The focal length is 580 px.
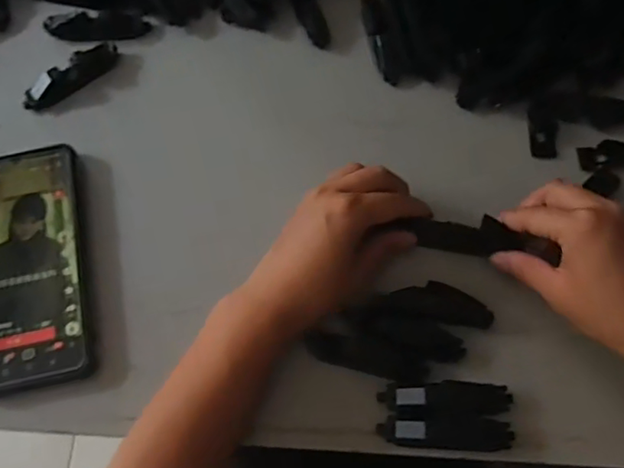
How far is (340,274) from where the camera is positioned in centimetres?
35.5

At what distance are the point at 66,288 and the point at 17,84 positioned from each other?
0.18 metres

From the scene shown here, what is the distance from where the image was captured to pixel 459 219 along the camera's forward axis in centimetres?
40.8

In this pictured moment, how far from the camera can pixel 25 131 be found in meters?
0.45

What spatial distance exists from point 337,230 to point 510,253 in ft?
0.40

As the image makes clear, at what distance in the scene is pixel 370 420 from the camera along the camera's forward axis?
0.37m

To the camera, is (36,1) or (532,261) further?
(36,1)

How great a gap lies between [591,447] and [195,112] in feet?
1.17

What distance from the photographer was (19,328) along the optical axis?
1.271 ft

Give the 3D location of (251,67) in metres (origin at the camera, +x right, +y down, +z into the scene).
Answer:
(-0.047, -0.131, 0.460)

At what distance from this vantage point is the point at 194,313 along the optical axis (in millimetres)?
415

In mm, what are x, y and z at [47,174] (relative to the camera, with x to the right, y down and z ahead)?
(-189, -42, 423)

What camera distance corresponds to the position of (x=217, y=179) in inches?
17.30

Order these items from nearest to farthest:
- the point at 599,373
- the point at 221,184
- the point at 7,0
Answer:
the point at 599,373 < the point at 221,184 < the point at 7,0

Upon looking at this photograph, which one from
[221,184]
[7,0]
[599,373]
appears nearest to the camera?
[599,373]

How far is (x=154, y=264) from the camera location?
41.8 cm

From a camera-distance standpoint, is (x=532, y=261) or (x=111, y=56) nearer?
(x=532, y=261)

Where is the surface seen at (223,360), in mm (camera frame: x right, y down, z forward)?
(-49, 70, 326)

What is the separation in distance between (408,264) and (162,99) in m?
0.23

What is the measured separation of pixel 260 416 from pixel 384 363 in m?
0.09

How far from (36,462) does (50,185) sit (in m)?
0.94

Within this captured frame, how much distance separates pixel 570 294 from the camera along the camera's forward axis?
1.119 feet
